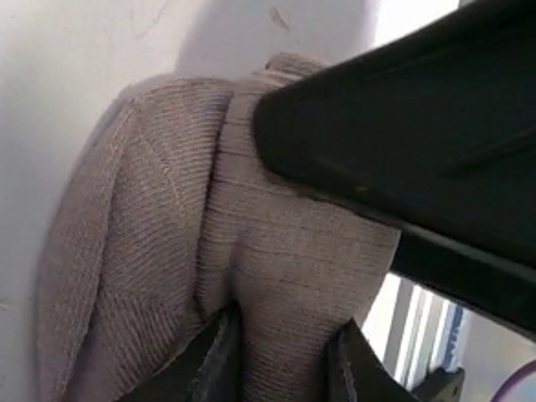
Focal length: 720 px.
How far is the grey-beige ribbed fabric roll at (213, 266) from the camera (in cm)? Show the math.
Real size ≈ 5.8 cm
Edge pixels: (53, 222), (367, 309)
Apparent size = √((367 − 53)² + (309 − 222)²) = 326 px
Depth = focal length × real size / apparent size = 720 × 5.8 / 326 = 12.8 cm
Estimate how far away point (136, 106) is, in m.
0.127
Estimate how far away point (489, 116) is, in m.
0.116
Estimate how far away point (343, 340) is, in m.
0.124
